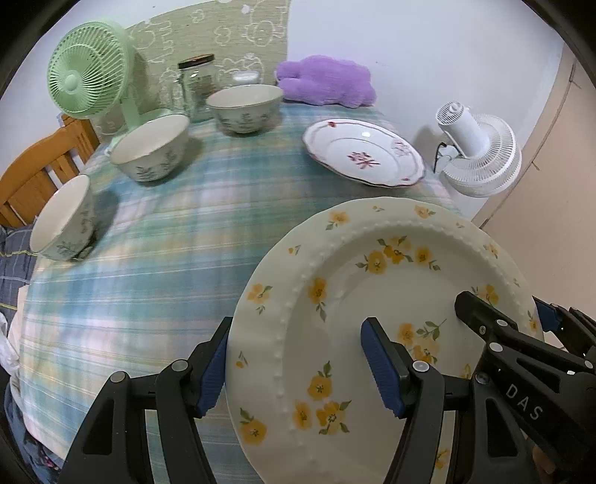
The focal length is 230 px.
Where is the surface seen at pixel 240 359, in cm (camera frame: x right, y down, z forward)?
(-2.5, 4.2, 8.8)

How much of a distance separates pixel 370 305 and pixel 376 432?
7.5 centimetres

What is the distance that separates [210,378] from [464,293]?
14.4 centimetres

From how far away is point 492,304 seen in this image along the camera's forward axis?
11.3cm

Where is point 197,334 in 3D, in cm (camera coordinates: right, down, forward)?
(-8.7, 6.3, 17.3)

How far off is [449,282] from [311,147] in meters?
0.23

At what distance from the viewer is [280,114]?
0.38 m

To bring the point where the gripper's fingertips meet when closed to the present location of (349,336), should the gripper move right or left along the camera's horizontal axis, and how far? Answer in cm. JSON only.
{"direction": "right", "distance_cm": 2.8}

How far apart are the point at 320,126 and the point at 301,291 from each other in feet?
0.95

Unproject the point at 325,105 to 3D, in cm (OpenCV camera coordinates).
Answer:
(5.6, -34.2, 42.1)

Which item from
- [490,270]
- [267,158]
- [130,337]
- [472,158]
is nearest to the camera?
[490,270]

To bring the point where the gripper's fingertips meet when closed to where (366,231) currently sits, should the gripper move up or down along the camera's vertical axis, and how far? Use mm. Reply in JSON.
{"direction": "up", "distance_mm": 51}

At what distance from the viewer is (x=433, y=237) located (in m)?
0.13

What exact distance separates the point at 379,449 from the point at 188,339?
6.51 inches

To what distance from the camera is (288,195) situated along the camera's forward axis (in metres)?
0.26

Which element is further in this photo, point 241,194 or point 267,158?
point 267,158

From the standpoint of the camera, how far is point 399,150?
0.30 metres

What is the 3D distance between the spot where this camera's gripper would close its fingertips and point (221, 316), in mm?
87

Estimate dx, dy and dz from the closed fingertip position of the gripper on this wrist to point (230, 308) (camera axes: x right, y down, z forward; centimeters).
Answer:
(-5.9, 0.7, 5.7)

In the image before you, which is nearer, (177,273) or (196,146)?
(177,273)

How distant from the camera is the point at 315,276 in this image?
0.371 feet

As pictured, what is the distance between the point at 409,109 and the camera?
20.32 inches

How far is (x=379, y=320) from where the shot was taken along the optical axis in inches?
4.92

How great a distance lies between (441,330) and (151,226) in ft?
0.98

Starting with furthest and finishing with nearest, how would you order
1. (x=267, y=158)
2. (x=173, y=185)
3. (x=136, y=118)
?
(x=136, y=118), (x=267, y=158), (x=173, y=185)

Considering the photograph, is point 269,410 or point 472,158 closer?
point 269,410

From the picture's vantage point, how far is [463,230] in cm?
12.7
